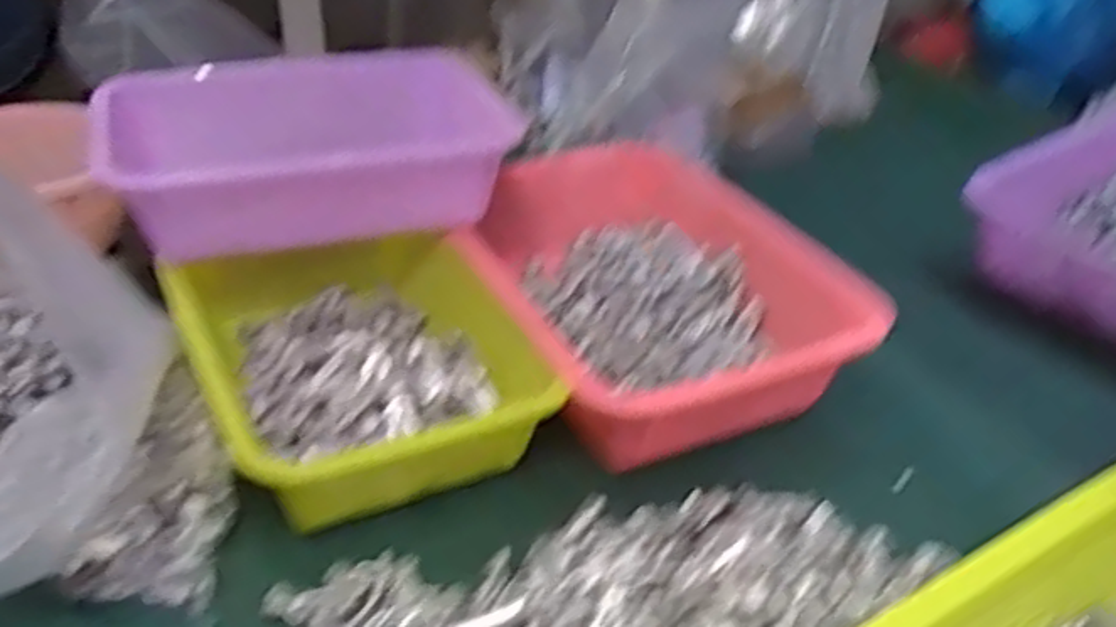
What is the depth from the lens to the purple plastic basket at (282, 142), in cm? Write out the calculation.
Opposite edges: (92, 173), (527, 120)
True size across the line of sight ≈ 30.1 cm
Size in the image = sqrt((527 - 92)^2 + (173 - 120)^2) = 438 px
Focal length ≈ 970 px
Depth = focal length * true size / size in the image = 970 * 30.1 / 438 = 66.7 cm
